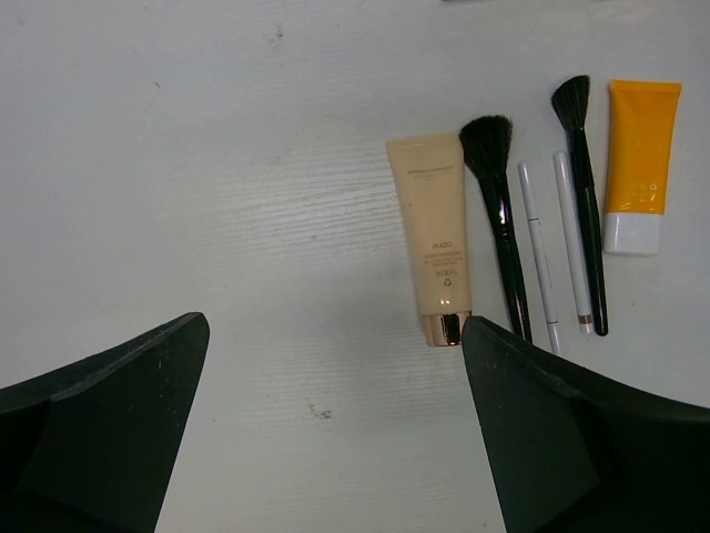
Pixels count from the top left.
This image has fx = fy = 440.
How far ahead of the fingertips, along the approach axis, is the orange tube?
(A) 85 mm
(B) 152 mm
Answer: (B)
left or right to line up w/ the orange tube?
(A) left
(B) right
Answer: (B)
